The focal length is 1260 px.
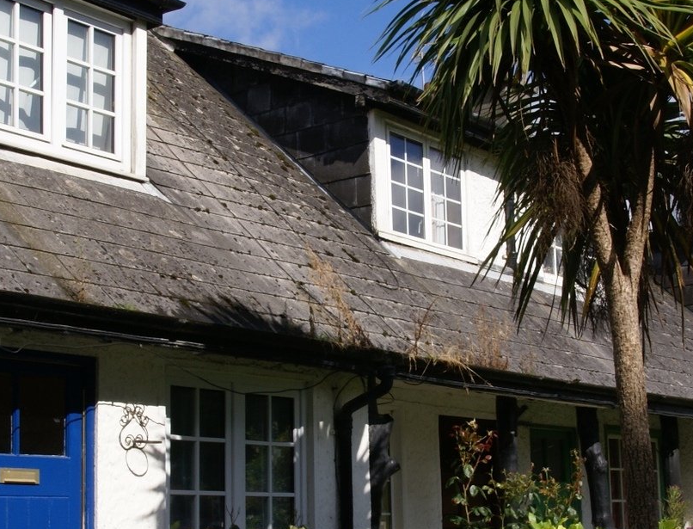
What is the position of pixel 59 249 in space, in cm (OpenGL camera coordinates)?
(-181, 9, -801)

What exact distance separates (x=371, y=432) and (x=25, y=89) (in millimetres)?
3688

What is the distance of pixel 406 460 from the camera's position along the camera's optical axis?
11812 mm

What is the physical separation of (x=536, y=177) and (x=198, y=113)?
6160mm

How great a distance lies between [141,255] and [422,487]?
453cm

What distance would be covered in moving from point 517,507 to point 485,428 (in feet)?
7.22

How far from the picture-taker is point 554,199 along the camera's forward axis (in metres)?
6.72

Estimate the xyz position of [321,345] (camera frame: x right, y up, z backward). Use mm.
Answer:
(-175, -583, -9055)

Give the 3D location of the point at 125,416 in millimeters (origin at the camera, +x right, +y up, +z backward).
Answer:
(-1422, -983, -8162)

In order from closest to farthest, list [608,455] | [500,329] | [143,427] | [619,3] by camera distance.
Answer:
[619,3], [143,427], [500,329], [608,455]

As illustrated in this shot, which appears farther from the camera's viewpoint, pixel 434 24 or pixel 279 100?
pixel 279 100

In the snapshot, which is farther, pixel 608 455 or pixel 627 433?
pixel 608 455

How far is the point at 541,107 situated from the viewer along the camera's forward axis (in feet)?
23.2

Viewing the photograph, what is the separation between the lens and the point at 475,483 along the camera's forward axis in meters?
12.3

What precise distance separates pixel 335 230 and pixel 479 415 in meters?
2.71

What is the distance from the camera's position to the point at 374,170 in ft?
40.3

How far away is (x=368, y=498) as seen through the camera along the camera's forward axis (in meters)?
9.97

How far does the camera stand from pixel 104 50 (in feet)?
32.5

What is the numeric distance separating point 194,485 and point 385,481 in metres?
1.90

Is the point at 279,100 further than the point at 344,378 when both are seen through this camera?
Yes

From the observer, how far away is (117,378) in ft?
26.8

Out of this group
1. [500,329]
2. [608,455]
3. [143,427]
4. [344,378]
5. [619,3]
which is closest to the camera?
[619,3]

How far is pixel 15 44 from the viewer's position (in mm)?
9251
